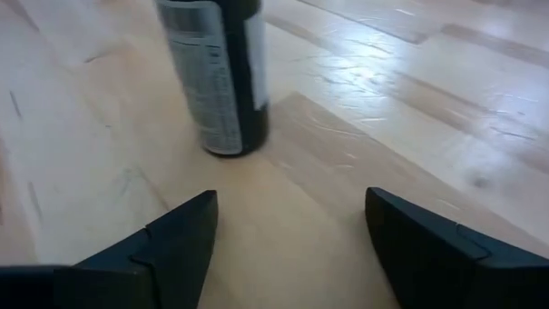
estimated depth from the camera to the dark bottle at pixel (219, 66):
96 millimetres
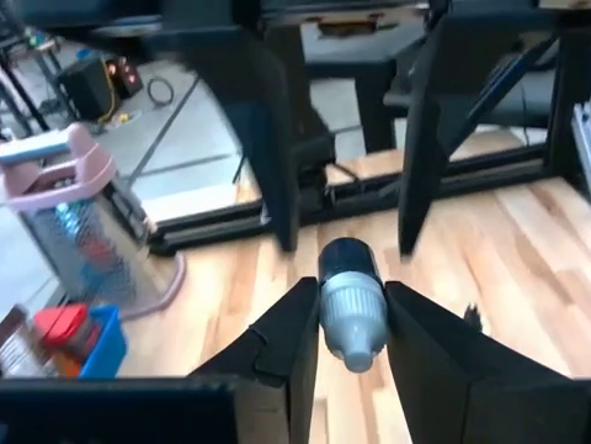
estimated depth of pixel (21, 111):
3966 millimetres
